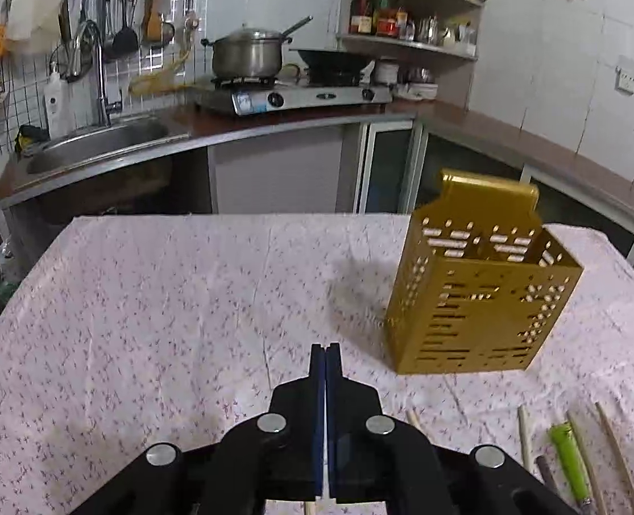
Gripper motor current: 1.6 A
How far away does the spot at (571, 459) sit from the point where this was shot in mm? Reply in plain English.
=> Maybe 212 millimetres.
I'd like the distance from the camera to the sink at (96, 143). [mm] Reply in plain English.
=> About 858 millimetres from the camera.
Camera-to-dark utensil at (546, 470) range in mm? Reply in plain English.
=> I'd say 213 millimetres.
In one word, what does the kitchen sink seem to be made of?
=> Metal
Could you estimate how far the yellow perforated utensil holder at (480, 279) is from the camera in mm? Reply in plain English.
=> The depth is 245 millimetres.
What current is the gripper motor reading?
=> 1.6 A
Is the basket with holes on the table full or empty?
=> It looks empty
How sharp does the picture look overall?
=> The picture is a little soft and grainy, but the main objects are easy to make out.
